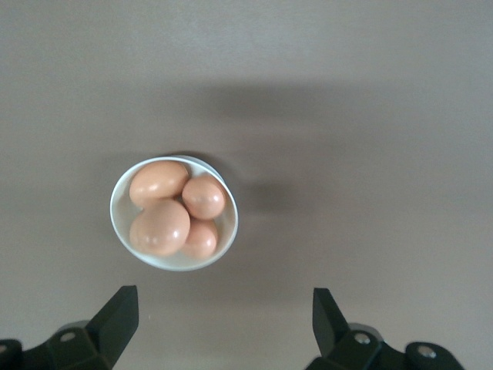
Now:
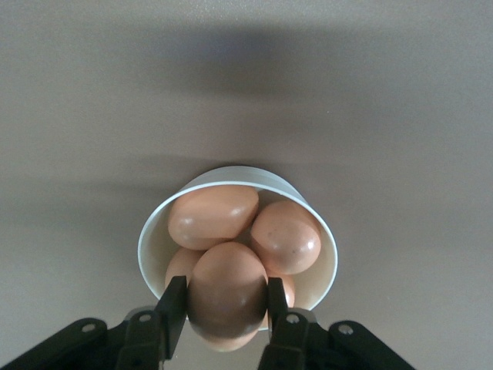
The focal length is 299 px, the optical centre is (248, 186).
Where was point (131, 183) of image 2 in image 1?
[108, 171]
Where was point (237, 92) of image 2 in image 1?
[171, 109]
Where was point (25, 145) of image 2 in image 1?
[39, 149]
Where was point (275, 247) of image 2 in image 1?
[195, 200]
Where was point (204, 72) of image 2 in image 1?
[150, 98]
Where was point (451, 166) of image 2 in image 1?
[315, 148]
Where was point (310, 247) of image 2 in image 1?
[216, 200]
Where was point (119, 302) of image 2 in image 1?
[103, 268]
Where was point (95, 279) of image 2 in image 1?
[85, 248]
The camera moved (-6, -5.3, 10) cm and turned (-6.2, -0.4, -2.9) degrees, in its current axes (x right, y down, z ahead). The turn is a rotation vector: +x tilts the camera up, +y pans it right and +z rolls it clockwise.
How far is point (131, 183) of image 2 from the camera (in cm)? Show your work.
Same point in image 1: (108, 171)
Lens distortion: small
Corrected for the turn = (108, 171) rotated by (6.2, 0.4, 2.9) degrees = (111, 131)
Parallax in y = 131 − 183 = -52 px
Pixels from centre = 131 − 186 = -55 px
Depth = (focal length × move down − pixels from centre × move ahead) / parallax = (299 × (-5.3) − (-55) × 10) / (-52) = (-1584.7 − (-550)) / (-52) = -1034.7 / (-52) = 19.9 cm
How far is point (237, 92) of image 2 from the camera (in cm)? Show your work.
Same point in image 1: (171, 109)
Lens distortion: small
Corrected for the turn = (171, 109) rotated by (6.2, 0.4, 2.9) degrees = (175, 70)
Parallax in x = 175 − 237 = -62 px
Pixels from centre = 175 − 248 = -73 px
Depth = (focal length × move right − pixels from centre × move ahead) / parallax = (299 × (-6) − (-73) × 10) / (-62) = (-1794 − (-730)) / (-62) = -1064 / (-62) = 17.2 cm
